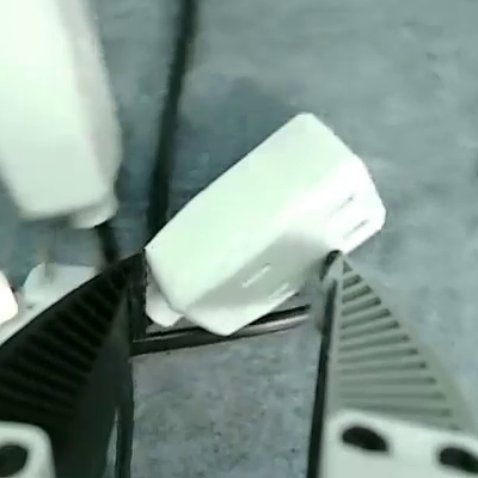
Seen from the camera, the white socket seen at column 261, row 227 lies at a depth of 10.3 centimeters.
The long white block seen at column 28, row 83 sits 9.6 centimeters from the camera.
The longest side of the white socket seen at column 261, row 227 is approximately 5.6 centimeters.
